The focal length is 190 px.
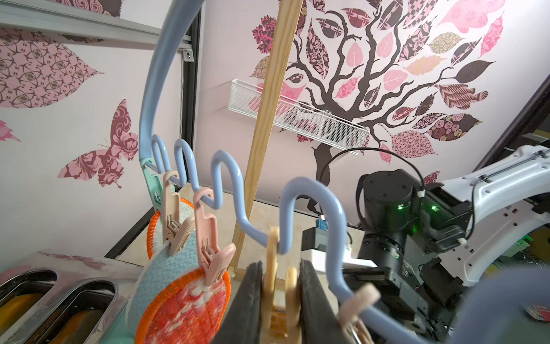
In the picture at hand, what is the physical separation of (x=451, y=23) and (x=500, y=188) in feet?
1.571

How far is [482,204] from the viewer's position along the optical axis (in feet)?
0.887

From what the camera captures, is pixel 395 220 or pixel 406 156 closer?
pixel 395 220

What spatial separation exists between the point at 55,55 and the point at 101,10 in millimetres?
99

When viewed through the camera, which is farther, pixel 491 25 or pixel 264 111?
pixel 491 25

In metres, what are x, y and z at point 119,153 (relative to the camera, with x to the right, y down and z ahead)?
(-0.350, -0.024, 0.425)

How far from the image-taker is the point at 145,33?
0.386 m

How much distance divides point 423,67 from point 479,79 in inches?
6.92

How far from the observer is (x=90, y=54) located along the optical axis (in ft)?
1.036

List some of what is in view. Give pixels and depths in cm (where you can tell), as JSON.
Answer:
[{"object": "pale blue arc-shaped plastic hanger", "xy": [151, 77]}, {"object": "apparently empty beige plastic clothespin", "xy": [274, 253], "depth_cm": 8.0}]

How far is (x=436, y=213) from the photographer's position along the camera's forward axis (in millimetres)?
270

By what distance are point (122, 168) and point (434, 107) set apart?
89.1 centimetres

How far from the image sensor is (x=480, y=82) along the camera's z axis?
0.572 m

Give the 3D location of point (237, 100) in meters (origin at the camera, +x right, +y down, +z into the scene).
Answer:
(-0.133, -0.201, 0.643)

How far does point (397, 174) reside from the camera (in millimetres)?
273

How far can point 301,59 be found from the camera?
578 millimetres

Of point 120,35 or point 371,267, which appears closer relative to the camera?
point 371,267

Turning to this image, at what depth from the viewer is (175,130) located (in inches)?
25.36
